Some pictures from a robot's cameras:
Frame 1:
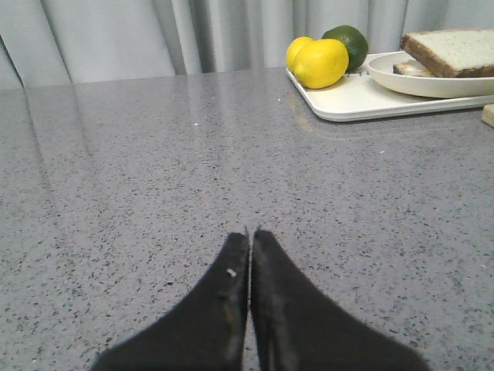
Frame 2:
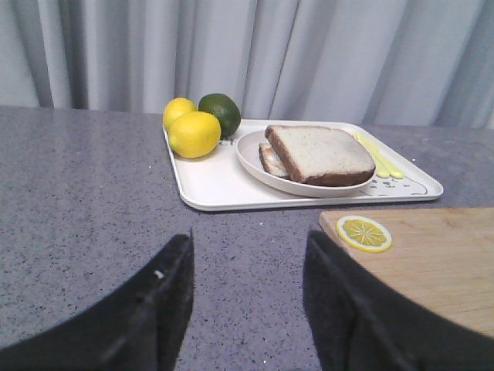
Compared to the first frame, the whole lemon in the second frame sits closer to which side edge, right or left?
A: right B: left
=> B: left
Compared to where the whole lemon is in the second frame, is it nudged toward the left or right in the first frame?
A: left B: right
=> B: right
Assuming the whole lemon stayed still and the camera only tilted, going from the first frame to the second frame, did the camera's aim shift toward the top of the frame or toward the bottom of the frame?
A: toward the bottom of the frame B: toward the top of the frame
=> B: toward the top of the frame
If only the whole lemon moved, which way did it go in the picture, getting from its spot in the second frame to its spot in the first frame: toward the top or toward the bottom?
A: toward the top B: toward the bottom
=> A: toward the top
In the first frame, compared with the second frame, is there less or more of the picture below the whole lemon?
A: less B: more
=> B: more
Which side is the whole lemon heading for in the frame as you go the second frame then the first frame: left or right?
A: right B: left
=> A: right
